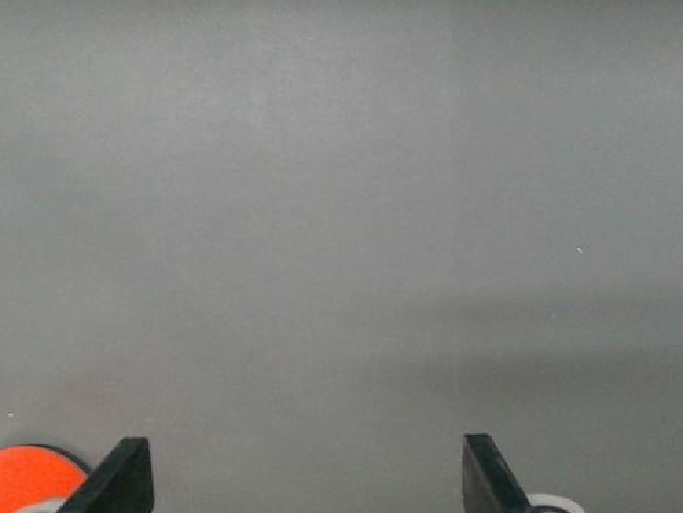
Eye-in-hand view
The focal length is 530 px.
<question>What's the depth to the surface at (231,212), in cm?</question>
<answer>61.1</answer>
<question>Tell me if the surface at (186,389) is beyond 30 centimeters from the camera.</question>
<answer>yes</answer>
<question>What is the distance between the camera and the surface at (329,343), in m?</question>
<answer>0.626</answer>
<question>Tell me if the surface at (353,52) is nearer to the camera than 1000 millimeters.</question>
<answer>yes</answer>
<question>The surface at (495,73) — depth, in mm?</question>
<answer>562</answer>
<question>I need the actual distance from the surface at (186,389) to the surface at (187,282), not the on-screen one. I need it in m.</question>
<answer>0.136</answer>
